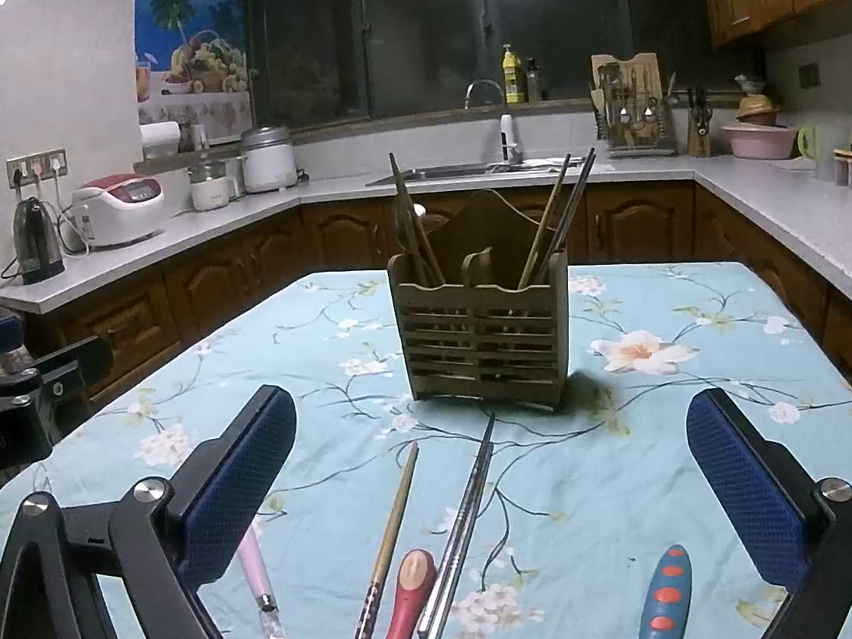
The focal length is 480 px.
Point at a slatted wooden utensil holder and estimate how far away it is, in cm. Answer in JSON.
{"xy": [488, 341], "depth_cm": 37.7}
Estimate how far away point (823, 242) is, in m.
0.553
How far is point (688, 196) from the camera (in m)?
1.317
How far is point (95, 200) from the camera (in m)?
1.017
